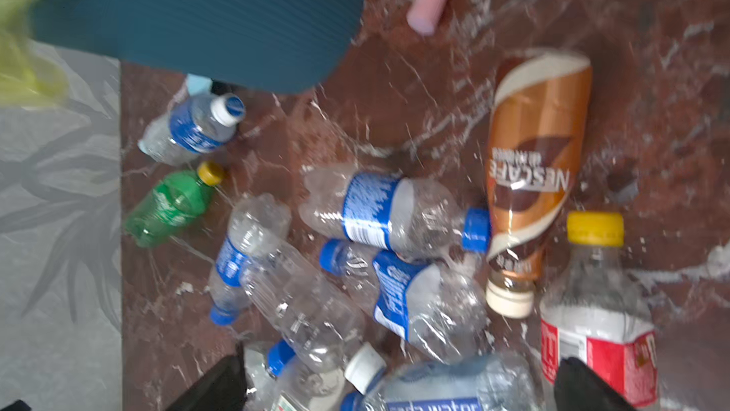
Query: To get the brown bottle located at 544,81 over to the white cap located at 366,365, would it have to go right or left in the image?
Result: left
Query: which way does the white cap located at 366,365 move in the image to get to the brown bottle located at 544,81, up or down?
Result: up
